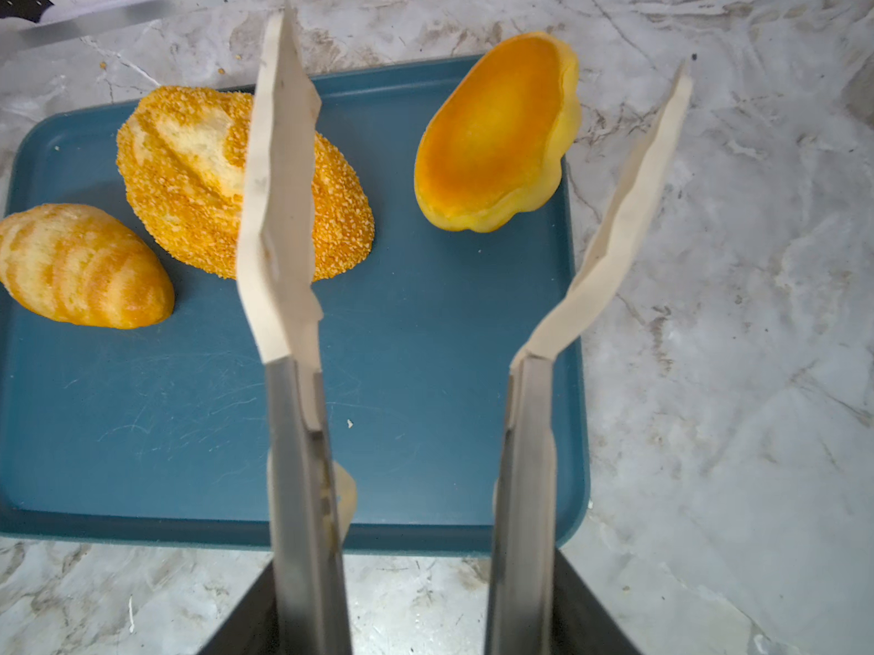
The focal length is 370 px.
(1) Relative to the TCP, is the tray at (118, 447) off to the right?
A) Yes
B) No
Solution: B
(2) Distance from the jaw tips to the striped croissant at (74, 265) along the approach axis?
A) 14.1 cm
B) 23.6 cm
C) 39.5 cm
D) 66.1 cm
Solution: A
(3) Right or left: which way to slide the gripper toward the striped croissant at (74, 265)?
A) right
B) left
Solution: B
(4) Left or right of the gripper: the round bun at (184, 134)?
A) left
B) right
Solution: A
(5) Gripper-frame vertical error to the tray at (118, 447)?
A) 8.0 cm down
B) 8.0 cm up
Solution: A
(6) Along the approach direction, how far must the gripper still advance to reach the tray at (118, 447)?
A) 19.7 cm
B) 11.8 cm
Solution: B
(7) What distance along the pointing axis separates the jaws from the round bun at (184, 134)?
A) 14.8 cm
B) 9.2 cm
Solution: A
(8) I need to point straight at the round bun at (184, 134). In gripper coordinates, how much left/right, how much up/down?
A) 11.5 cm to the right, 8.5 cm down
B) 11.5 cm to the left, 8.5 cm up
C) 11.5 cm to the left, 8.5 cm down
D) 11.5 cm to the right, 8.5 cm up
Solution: B
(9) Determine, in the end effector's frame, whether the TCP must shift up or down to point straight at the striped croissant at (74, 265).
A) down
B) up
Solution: B
